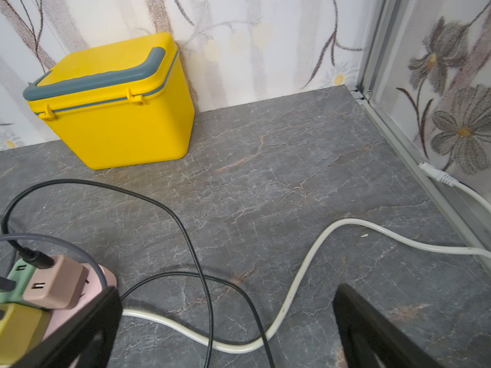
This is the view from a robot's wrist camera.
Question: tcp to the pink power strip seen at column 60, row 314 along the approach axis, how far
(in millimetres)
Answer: 80 millimetres.

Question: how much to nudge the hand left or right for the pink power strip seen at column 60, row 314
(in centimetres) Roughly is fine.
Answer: 18 centimetres left.

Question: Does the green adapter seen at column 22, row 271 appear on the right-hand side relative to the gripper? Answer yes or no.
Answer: No.

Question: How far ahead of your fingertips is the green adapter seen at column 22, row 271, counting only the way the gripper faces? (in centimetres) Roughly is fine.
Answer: 9 centimetres.

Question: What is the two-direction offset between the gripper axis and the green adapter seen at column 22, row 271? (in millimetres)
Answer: 209 millimetres left, then 90 millimetres down.

